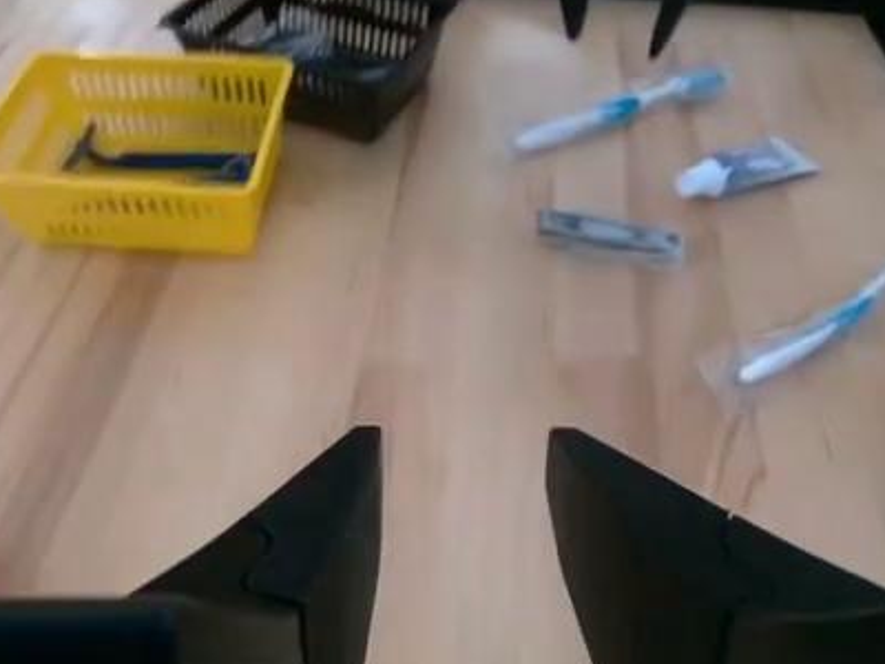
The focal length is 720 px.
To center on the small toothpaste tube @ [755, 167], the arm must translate right.
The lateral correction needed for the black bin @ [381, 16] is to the left.
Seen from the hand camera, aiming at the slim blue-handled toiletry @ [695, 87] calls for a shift up.
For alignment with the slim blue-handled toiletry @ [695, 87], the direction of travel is right.
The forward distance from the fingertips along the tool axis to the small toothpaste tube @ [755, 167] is 327 mm.
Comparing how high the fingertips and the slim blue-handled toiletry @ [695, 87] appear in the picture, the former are lower.
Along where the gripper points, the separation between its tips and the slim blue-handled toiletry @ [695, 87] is 403 mm.
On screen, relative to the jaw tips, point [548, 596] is lower.
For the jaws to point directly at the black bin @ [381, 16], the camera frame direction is up.
